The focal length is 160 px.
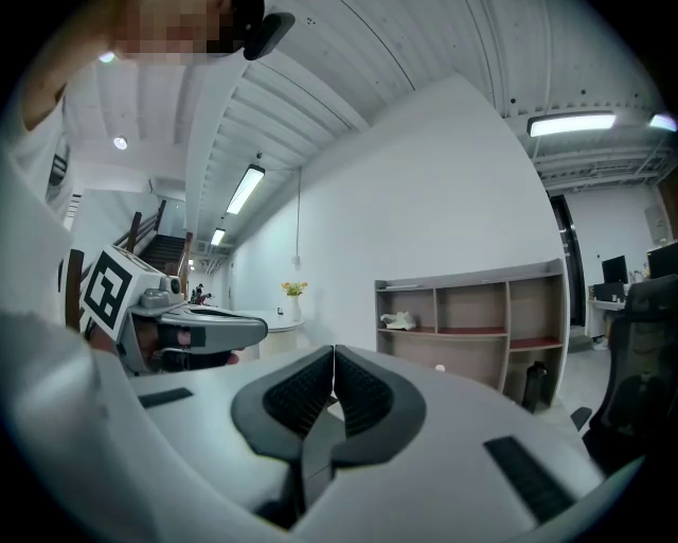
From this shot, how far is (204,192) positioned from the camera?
2143mm

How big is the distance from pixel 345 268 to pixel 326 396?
1.144m

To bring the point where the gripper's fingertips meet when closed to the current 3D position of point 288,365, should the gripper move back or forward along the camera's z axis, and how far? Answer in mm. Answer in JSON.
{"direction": "back", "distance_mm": 30}

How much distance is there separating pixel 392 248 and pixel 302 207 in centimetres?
125.4

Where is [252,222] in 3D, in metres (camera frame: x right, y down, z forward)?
(-1.831, -1.019, 3.152)

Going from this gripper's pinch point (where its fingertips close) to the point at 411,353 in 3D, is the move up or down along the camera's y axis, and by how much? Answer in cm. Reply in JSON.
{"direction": "down", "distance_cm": 42.8}

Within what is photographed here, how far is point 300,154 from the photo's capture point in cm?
174.4

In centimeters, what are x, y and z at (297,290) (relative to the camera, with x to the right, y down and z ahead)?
(-32.8, 16.8, 127.3)

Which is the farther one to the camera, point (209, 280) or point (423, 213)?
point (209, 280)

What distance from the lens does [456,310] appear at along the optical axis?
686 millimetres

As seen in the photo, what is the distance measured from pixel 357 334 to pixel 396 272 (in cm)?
52.4

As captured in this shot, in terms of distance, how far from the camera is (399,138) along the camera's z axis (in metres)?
0.969

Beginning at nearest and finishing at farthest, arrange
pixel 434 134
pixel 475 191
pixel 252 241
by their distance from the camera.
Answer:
1. pixel 475 191
2. pixel 434 134
3. pixel 252 241

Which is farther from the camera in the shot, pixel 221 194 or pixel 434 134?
pixel 221 194

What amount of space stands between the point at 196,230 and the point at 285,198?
287.4cm

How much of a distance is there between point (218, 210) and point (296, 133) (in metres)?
2.410

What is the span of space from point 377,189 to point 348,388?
1.236 meters

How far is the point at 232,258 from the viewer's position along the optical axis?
421.2 cm

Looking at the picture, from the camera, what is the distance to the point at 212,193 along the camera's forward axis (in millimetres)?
2218

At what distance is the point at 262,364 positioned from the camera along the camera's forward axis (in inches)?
2.76

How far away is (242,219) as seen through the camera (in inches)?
127.73

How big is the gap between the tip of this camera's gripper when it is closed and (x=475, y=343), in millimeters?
879

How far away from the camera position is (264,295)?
2309 millimetres

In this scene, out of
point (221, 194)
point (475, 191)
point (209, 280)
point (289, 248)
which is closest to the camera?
point (475, 191)

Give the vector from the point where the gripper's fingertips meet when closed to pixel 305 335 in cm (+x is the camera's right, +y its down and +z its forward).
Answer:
(-31.0, 60.5, 140.2)

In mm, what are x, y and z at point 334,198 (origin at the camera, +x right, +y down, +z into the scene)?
(-31, -652, 1410)

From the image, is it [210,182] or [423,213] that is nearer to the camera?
[423,213]
